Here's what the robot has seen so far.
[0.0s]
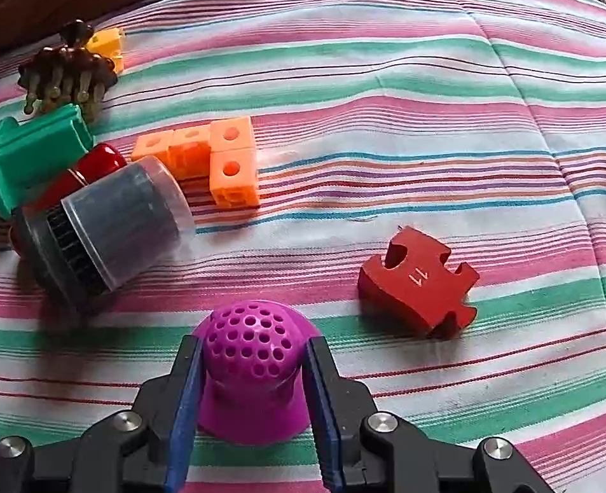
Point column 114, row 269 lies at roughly 13.2 centimeters from the camera.
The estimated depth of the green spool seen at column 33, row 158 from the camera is 17.3 centimeters.
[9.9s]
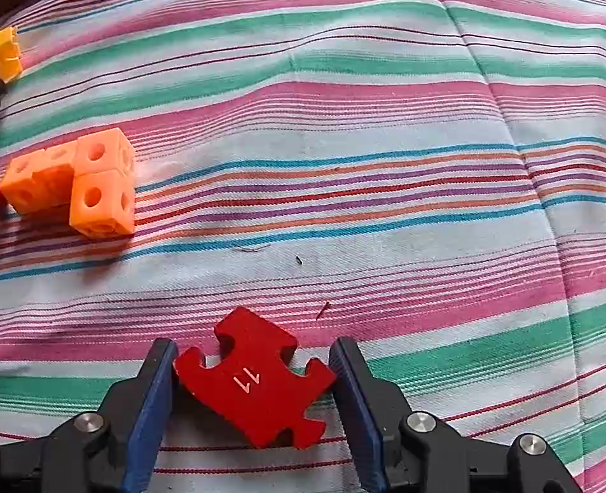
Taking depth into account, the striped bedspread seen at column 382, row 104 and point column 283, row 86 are 4.5 centimeters apart.
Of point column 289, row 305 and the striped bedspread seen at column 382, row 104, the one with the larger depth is the striped bedspread seen at column 382, row 104.
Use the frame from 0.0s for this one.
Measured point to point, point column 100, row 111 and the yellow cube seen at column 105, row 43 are 5.0 centimeters apart.
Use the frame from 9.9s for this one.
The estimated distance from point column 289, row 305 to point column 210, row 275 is 3.0 centimeters.
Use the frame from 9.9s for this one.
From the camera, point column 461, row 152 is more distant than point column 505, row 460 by 8.4 centimeters.
